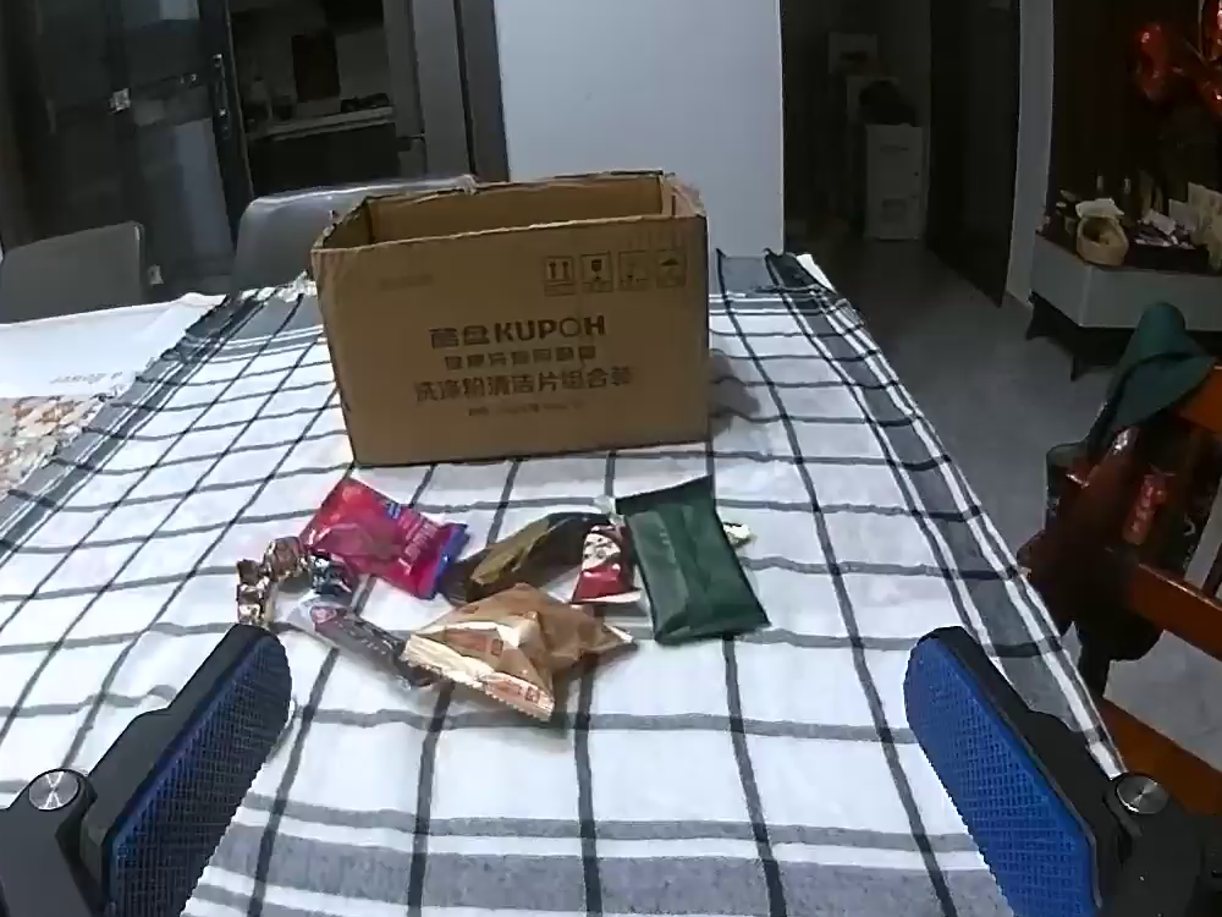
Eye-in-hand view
Q: need width of the cardboard box at pixel (495, 318)
(Unit: inches) Format: JSON
A: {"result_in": 8.9}
Q: I need to know which is nearer the camera, the striped cloth or the cardboard box at pixel (495, 318). Format: JSON
A: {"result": "striped cloth"}
Q: I'm wondering how far the striped cloth at pixel (705, 909) is from the cardboard box at pixel (495, 318). (Unit: inches) Format: JSON
A: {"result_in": 12.9}
